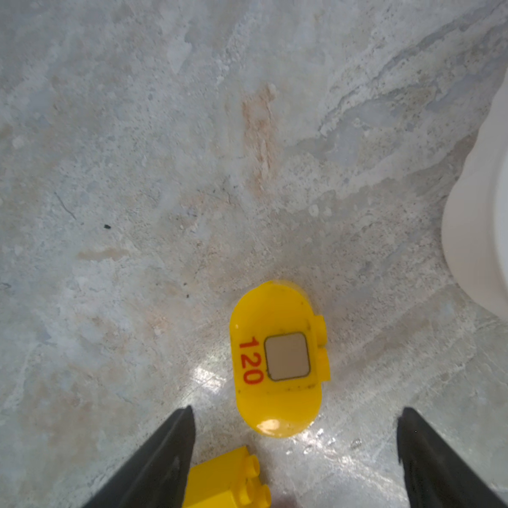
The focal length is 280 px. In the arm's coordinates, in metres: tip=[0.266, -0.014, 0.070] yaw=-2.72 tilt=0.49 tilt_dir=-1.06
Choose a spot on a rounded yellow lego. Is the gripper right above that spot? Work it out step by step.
Rounded yellow lego: at (280, 358)
Spot straight below the gripper: (296, 382)
Gap right in the image ≈ -0.008 m
Gap up in the image ≈ 0.010 m
Image right, in the arm's axes = (cos(yaw), sin(yaw)) = (cos(-2.72), sin(-2.72)) = (-0.912, -0.409)
Image up, in the arm's axes = (-sin(yaw), cos(yaw)) = (0.409, -0.912)
Move = gap right × image right + gap up × image up = -0.008 × (-0.912, -0.409) + 0.010 × (0.409, -0.912) = (0.011, -0.006) m
Target = tip + move = (0.266, -0.014) + (0.011, -0.006) = (0.277, -0.020) m
Distance to move = √(0.011² + (-0.006)²) = 0.013 m
Lined up (within 0.02 m)? 0.013 < 0.02, so yes
